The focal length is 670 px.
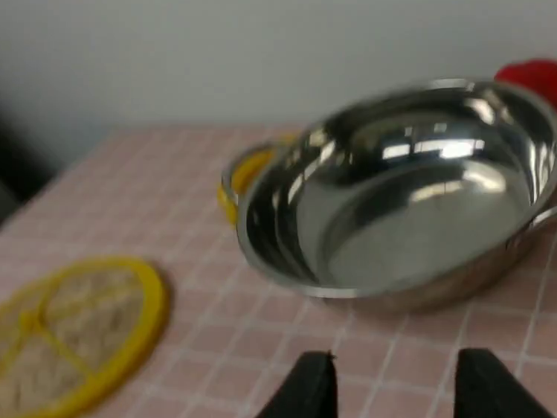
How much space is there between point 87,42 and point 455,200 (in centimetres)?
57.3

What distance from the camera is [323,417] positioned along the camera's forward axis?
9.4 cm

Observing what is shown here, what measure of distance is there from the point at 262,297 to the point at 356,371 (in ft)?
0.400

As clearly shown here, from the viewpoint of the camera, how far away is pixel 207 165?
0.759 meters

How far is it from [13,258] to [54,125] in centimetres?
38.9

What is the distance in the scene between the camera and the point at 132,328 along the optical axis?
0.589 meters

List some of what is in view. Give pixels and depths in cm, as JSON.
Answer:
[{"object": "pot", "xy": [417, 196], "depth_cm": 56.7}, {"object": "lid", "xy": [51, 346], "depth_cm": 61.2}]

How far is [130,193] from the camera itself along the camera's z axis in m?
0.774

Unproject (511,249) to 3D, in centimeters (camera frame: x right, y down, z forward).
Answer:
(15.3, 2.7, 42.9)

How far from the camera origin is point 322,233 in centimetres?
57.5

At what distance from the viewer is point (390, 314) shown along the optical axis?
0.483 metres

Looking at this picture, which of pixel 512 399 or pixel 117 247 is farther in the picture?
pixel 117 247

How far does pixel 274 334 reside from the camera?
1.717 ft

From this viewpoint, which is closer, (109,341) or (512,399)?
(512,399)

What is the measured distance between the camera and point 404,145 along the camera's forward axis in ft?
1.942

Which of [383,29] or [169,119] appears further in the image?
[169,119]

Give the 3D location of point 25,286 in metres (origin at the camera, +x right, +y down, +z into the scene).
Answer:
(-0.247, 0.077, 0.708)

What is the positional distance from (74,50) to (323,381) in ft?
2.992
